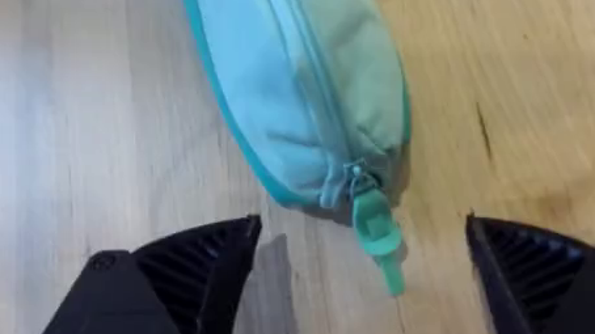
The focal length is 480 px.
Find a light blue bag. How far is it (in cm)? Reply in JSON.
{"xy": [296, 47], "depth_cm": 16.7}
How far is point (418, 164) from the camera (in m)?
0.242
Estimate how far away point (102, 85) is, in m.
0.271
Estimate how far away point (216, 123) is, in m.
0.258
